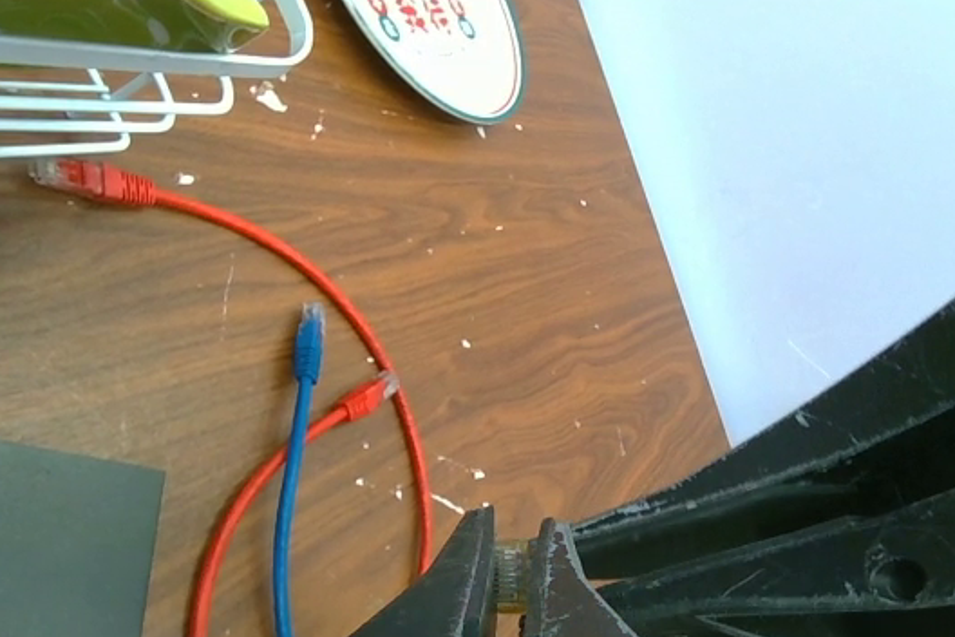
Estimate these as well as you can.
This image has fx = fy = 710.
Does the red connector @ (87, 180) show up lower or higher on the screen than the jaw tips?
Higher.
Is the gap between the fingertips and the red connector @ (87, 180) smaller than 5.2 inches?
No.
